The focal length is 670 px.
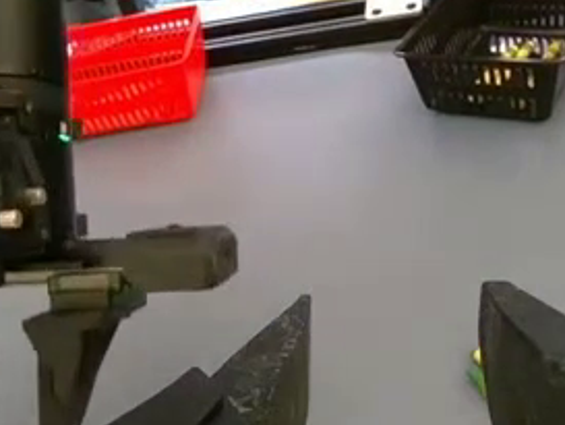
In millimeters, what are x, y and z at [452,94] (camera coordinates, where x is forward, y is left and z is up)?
(450, -116, 80)

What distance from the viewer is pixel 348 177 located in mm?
435

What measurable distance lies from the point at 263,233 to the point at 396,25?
0.266 metres

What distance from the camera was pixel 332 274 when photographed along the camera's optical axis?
1.198ft

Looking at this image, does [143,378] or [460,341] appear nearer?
[460,341]

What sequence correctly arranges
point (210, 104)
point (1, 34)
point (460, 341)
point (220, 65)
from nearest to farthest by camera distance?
point (1, 34), point (460, 341), point (210, 104), point (220, 65)

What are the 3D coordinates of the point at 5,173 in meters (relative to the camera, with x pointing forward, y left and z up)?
(0.220, 0.089, 0.013)

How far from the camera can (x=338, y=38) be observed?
0.590 m

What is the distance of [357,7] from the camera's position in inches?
24.36

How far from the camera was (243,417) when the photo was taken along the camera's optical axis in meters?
0.066

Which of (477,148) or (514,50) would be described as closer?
(477,148)

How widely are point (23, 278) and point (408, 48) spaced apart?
30.7cm

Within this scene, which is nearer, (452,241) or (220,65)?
(452,241)

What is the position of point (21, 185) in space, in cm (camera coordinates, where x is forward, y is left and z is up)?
(22.7, 8.6, 0.9)

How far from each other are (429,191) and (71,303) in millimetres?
234

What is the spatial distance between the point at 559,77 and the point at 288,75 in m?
0.236

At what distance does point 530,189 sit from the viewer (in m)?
0.383

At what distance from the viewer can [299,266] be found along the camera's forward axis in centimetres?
37.8

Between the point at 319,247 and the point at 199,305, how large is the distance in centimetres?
7.5

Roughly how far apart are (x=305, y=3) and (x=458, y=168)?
301 millimetres

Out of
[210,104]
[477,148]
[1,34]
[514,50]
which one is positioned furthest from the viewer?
[210,104]

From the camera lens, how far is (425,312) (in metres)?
0.329

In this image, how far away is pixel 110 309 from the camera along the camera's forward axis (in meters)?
0.241
